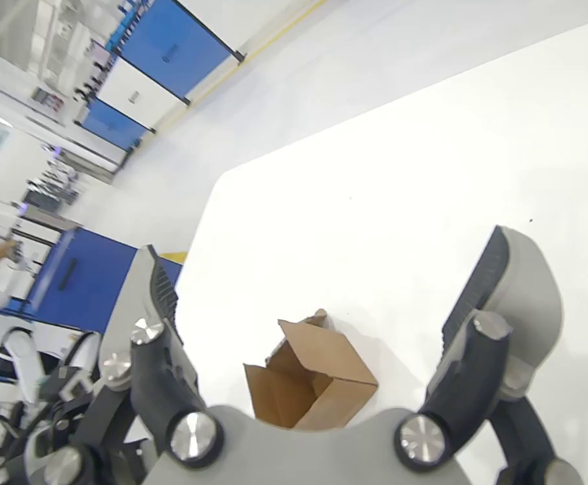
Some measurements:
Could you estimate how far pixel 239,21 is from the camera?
It's roughly 332.1 cm from the lens.
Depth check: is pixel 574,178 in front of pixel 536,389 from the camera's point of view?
no
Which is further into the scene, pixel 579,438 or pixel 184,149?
Pixel 184,149 is more distant.
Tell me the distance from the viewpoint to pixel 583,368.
Depth: 23.6 cm.
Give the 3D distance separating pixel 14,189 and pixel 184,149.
Approximately 381.9 cm.
